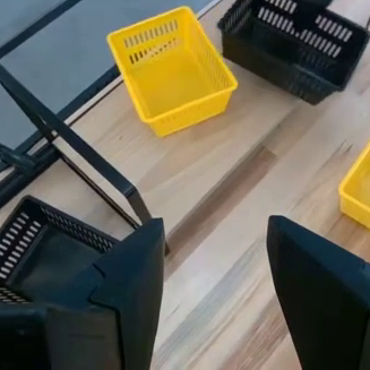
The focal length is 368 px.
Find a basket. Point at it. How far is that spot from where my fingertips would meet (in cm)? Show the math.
Where the fingertips would meet: at (215, 233), depth ~ 11.0 cm
Basket: at (296, 41), depth ~ 47.8 cm
Forward = object depth - fingertip depth = 47.8 - 11.0 = 36.8 cm
Right of the fingertips ~ 14.2 cm
Down from the fingertips ~ -18.7 cm
Total distance = sqrt(forward**2 + right**2 + down**2) = sqrt(36.8**2 + 14.2**2 + (-18.7)**2) = 43.7 cm
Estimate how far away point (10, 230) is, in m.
0.43
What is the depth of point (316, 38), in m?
0.46
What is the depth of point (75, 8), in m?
2.01
